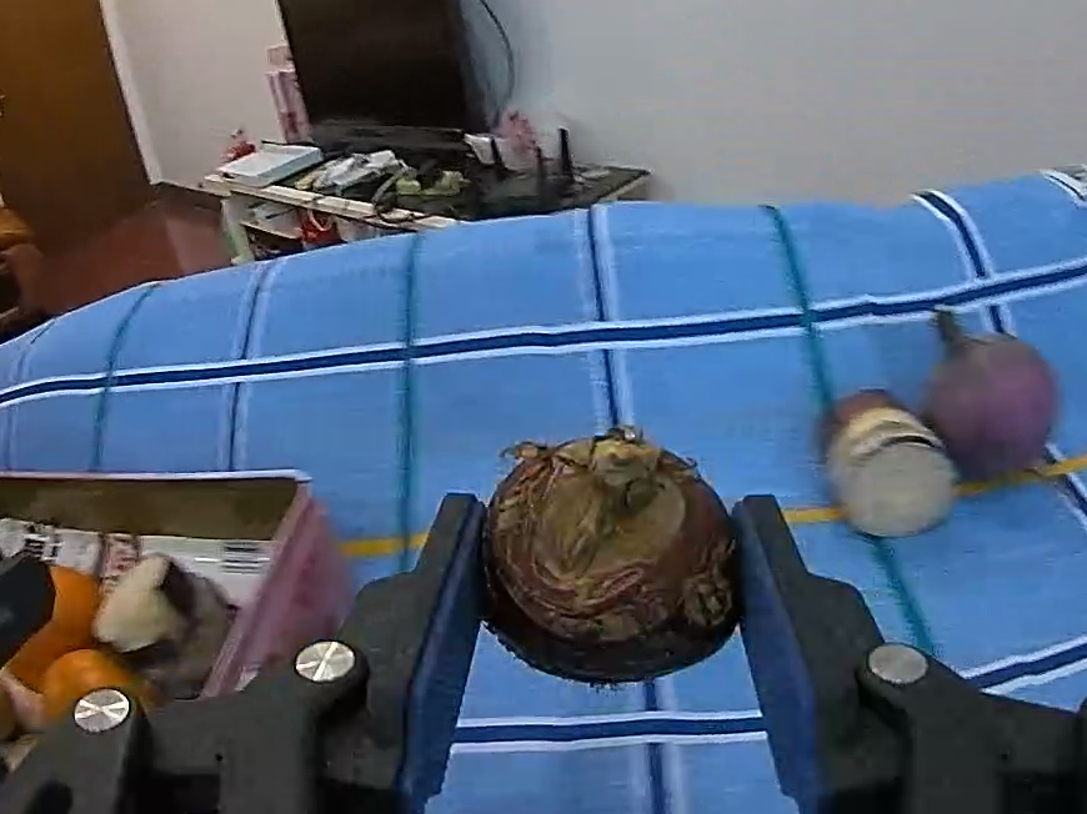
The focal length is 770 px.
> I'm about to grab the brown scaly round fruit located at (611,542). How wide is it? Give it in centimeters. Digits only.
3.6
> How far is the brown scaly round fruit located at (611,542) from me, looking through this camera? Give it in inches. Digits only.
4.1
